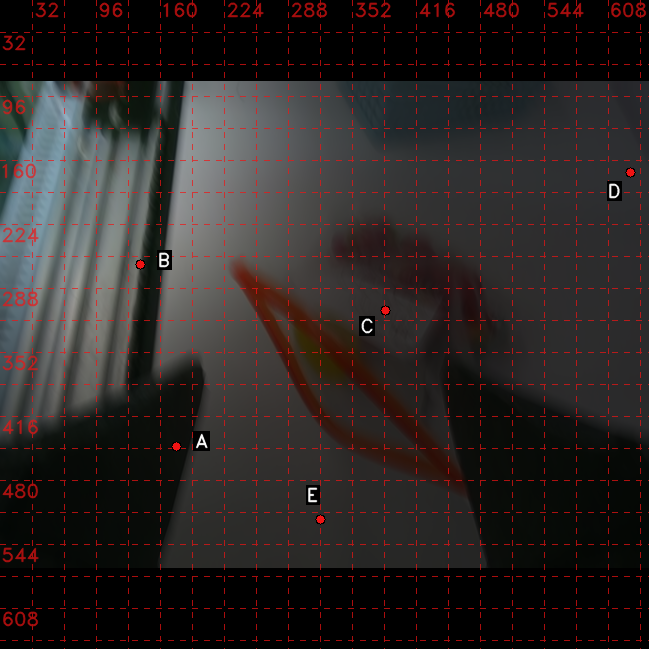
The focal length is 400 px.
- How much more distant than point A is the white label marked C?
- 14.5 cm
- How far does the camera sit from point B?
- 38.8 cm
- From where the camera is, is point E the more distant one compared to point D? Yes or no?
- no
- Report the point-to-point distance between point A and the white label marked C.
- 17.5 cm
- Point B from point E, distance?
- 29.1 cm
